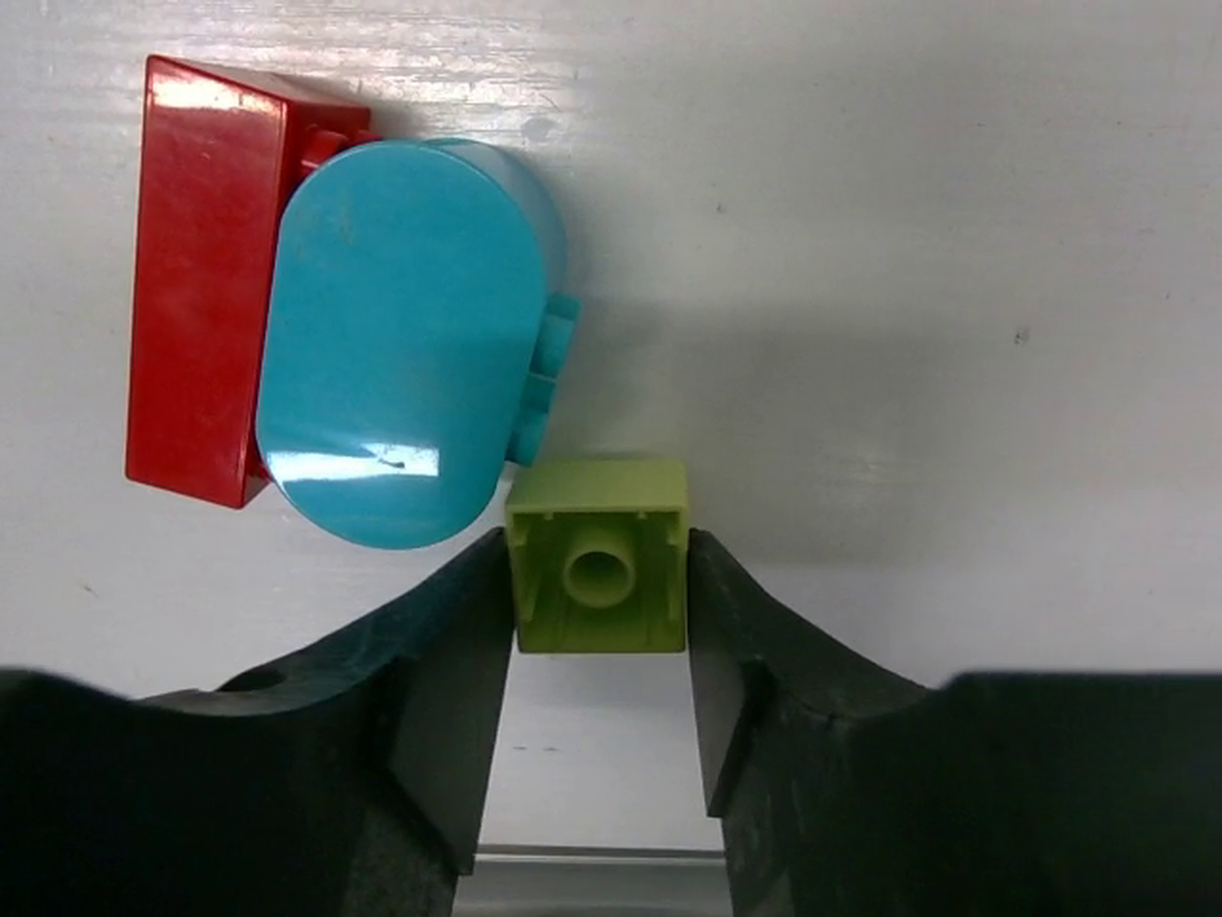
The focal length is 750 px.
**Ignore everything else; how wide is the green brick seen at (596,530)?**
30 mm

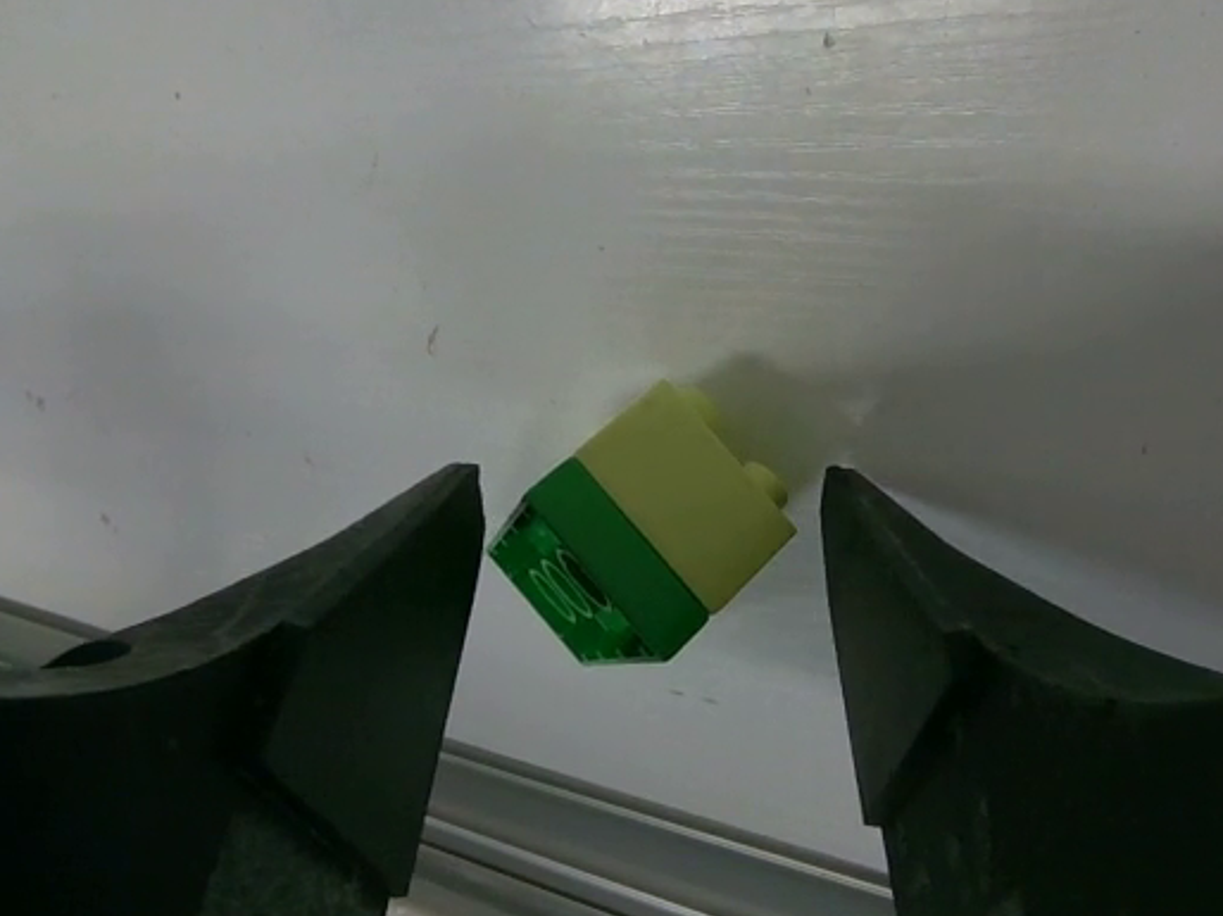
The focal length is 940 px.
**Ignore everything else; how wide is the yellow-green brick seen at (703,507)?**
18 mm

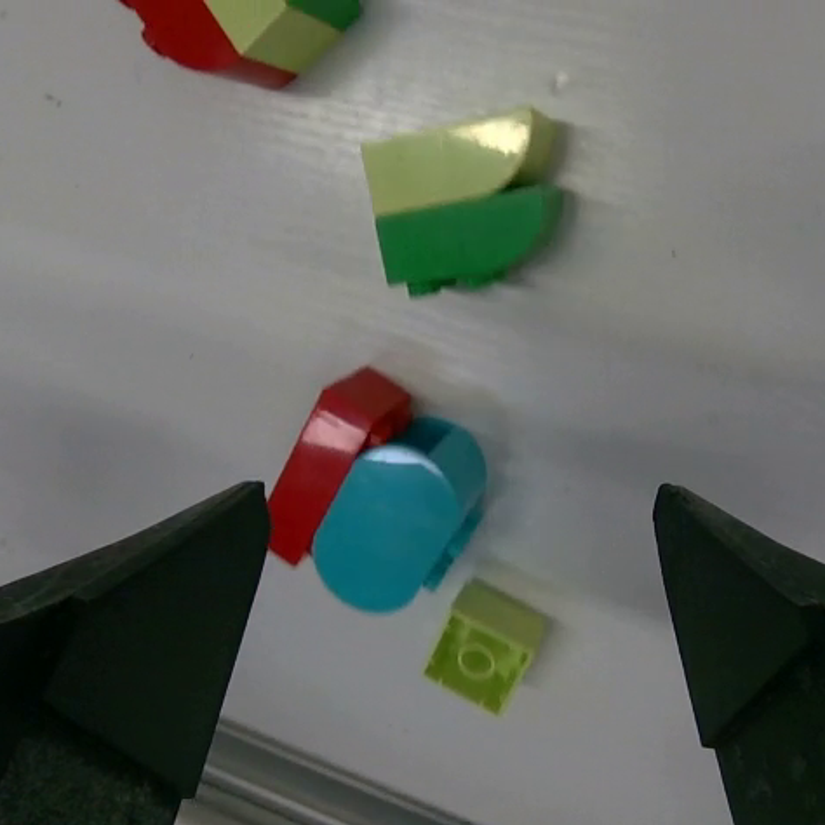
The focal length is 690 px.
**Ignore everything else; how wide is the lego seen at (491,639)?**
31 mm

